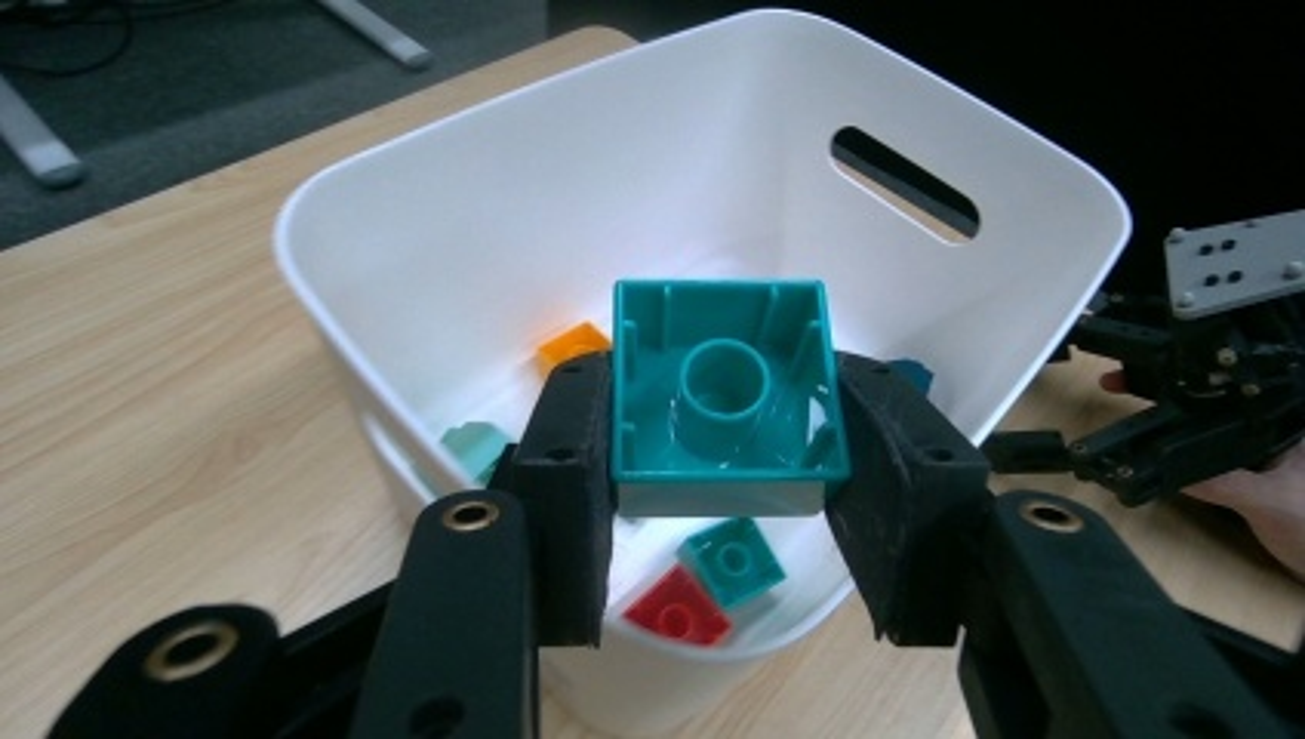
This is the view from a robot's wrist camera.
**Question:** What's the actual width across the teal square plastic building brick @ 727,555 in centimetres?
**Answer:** 3.1 centimeters

